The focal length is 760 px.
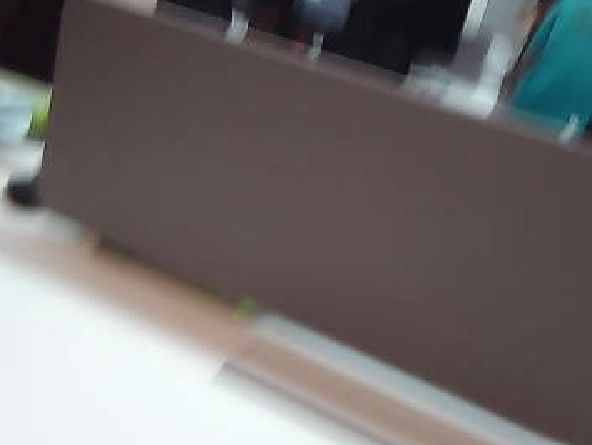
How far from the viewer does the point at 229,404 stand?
79.3cm

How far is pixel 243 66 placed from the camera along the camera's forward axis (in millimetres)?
894

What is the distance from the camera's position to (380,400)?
0.863m

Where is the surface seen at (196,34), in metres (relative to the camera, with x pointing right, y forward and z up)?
(-0.119, 0.918, 0.226)

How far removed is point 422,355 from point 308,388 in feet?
0.436

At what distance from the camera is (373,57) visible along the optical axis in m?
3.574

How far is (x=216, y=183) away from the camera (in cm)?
94.3

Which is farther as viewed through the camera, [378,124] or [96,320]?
[96,320]

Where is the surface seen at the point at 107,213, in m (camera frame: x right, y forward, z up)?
(-0.254, 1.049, 0.013)

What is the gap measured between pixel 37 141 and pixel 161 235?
0.567m

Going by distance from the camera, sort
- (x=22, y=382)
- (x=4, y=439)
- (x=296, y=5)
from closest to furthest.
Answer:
(x=4, y=439) → (x=22, y=382) → (x=296, y=5)

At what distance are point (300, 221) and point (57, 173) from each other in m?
0.392

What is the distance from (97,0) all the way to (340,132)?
1.242ft

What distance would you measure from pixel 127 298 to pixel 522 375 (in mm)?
481

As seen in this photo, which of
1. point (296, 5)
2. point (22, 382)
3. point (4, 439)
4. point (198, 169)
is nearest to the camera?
point (4, 439)

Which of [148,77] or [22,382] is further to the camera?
[148,77]

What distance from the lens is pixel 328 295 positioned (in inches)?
35.28

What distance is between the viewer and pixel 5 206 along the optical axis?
1.155 meters

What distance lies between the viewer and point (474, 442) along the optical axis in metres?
0.821

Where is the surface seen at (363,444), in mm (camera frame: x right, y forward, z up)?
(69, 775, -225)

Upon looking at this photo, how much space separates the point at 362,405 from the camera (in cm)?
84.3

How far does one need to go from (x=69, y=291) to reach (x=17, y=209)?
26.5 centimetres

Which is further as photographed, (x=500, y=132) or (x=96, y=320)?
(x=96, y=320)
